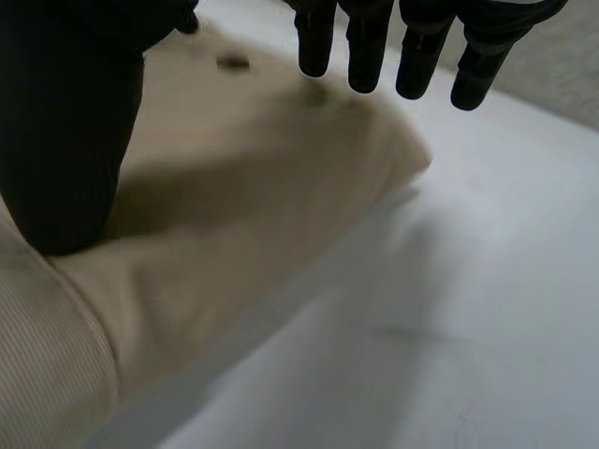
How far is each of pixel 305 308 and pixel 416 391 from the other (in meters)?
0.06

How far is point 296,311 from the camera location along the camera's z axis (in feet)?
0.53

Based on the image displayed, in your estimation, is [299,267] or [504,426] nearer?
[504,426]

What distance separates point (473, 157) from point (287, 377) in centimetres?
28.4

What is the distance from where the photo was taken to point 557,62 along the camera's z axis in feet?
1.61

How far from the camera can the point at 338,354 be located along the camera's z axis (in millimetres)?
148

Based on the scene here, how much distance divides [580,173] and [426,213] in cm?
23.7

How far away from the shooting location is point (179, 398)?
0.406 ft

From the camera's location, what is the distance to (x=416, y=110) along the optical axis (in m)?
0.41

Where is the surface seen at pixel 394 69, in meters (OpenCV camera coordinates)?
(0.149, -0.231, 0.559)

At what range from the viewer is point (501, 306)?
0.613 feet

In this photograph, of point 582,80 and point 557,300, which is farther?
point 582,80

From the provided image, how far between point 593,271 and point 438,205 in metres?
0.10

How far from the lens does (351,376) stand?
141mm

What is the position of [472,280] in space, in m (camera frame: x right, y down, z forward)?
(0.095, 0.032, 0.199)

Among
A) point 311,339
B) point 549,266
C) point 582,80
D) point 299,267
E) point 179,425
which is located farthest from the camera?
point 582,80

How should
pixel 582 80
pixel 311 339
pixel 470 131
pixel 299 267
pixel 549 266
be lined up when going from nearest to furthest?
pixel 311 339
pixel 299 267
pixel 549 266
pixel 470 131
pixel 582 80

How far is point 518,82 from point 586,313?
447 millimetres

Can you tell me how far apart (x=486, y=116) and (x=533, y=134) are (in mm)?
59

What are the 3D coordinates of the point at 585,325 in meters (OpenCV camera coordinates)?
(0.148, 0.053, 0.187)

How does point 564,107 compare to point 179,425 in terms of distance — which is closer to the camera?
point 179,425

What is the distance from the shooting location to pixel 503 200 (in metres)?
0.28

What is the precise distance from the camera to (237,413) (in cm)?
12.3
